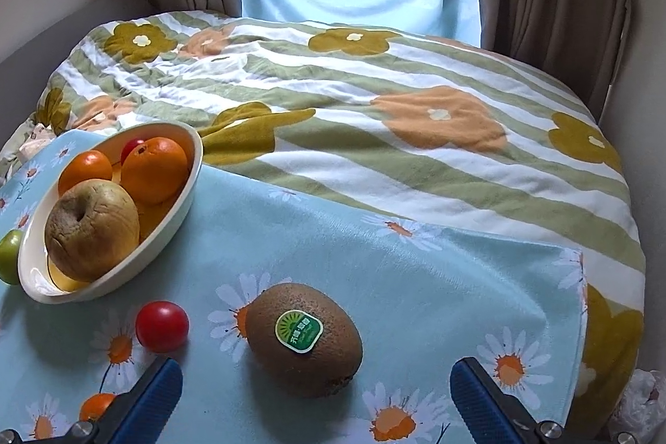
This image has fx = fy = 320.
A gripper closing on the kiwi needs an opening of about 6.2 centimeters.
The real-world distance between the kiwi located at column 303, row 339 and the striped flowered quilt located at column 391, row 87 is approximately 70.4 centimeters.
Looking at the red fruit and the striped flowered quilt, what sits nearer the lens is the red fruit.
